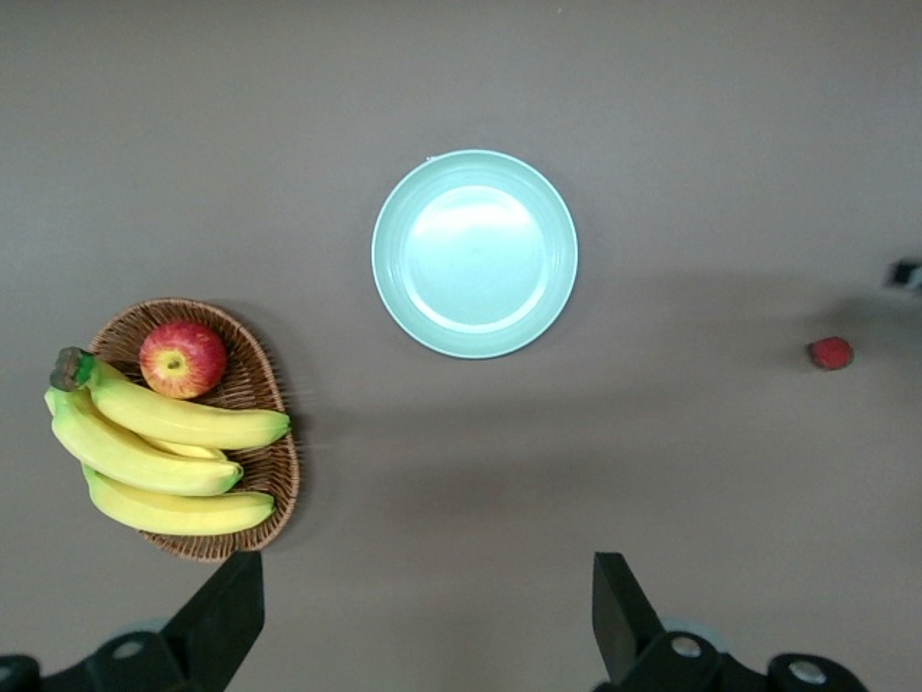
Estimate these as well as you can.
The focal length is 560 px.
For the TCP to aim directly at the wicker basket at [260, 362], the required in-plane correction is 0.195 m left and 0.018 m up.
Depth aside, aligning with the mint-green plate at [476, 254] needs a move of 0.020 m right and 0.124 m up.
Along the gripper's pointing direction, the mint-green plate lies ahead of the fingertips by 0.399 m.
